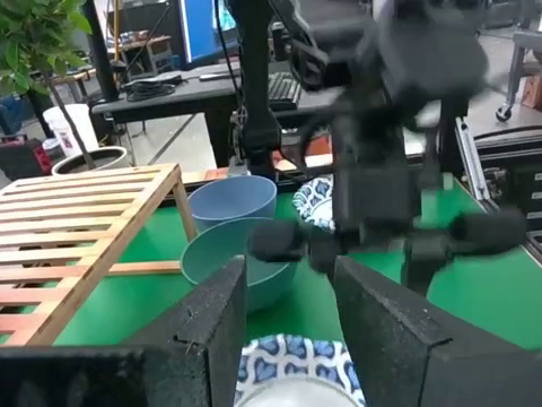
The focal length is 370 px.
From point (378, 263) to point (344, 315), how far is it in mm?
428

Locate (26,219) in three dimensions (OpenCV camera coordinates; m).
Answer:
(-0.268, 0.018, 0.388)

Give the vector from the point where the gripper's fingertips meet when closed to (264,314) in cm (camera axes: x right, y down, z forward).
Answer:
(-1.4, 11.6, 33.7)

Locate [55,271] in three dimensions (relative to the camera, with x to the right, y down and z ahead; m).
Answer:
(-0.175, 0.055, 0.288)

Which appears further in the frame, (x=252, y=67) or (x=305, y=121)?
(x=305, y=121)

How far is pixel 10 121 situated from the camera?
378.9cm

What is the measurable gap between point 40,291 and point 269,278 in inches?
8.82

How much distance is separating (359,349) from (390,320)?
0.02m

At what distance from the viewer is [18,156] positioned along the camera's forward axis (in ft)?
11.20

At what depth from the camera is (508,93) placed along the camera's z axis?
10.942 ft

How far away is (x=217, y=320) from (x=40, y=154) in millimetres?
4126

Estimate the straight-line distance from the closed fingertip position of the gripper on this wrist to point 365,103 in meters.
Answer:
0.17

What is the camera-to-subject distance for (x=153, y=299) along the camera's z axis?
0.50 meters

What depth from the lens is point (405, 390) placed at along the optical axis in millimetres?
66

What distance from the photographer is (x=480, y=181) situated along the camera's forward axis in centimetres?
62.8

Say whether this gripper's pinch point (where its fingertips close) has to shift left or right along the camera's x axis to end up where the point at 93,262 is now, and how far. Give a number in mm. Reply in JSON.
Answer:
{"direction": "left", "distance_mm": 152}

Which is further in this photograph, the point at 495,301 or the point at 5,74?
the point at 5,74

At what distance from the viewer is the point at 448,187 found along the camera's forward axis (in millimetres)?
663

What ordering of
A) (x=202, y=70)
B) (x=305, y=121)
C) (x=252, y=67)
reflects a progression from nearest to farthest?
1. (x=252, y=67)
2. (x=305, y=121)
3. (x=202, y=70)

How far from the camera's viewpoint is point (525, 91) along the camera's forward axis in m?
3.32

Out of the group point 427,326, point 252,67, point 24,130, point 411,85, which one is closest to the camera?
point 427,326

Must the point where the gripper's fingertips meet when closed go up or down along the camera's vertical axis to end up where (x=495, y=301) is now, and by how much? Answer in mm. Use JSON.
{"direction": "down", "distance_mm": 90}

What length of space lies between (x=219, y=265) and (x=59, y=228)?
0.21 meters

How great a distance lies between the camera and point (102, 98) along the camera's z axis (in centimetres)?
115.2

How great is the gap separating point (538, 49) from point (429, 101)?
3231 millimetres

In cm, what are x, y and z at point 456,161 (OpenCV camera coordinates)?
(34.2, -7.8, 68.6)
